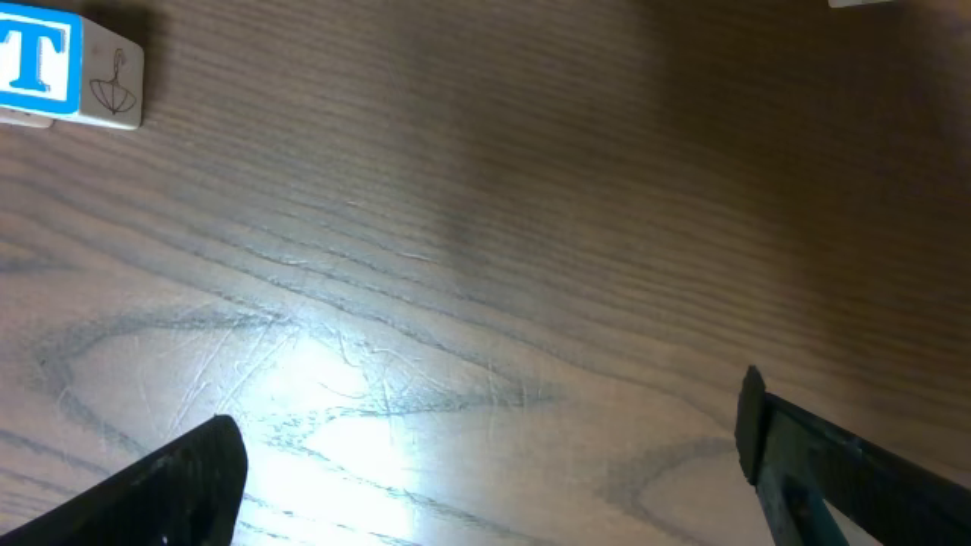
Moving forward 4 centimetres along where it's aimed, does the hand stay short of the block located at (72, 67)? True or false?
=> true
Is the block located at (72, 67) rightward of where the gripper currently is? True or false?
=> false
State the up/down offset of the block located at (72, 67) from the gripper's pointing line in the gripper frame. (Unit: cm) Round it.
=> up by 7 centimetres
